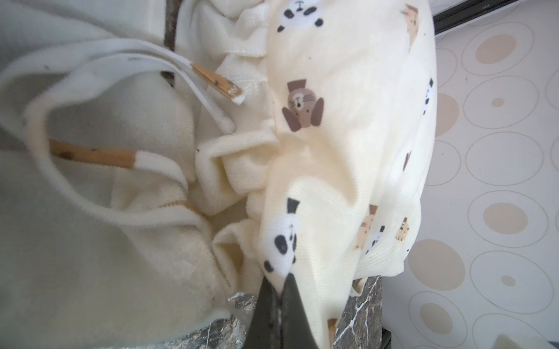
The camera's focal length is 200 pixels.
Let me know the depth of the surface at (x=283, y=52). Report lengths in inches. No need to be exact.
5 in.

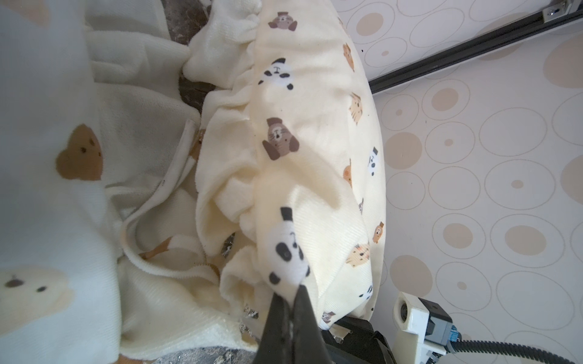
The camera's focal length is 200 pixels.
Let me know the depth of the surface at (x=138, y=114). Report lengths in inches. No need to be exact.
7 in.

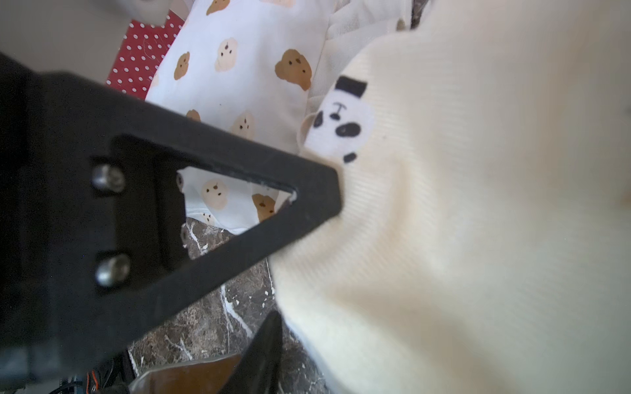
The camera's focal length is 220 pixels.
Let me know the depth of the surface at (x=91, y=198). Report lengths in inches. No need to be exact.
2 in.

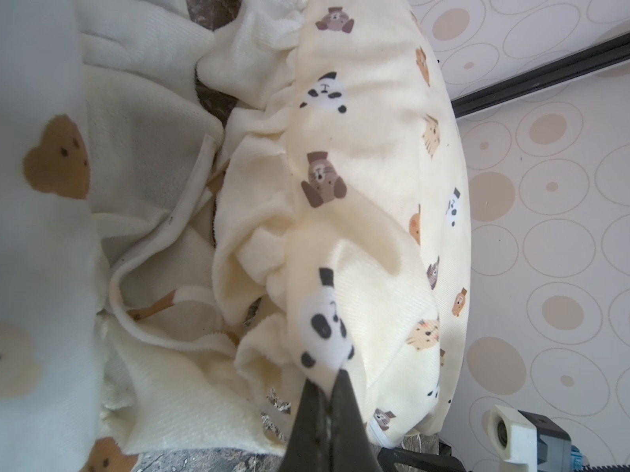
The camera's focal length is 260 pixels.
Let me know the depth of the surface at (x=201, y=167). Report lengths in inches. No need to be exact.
7 in.

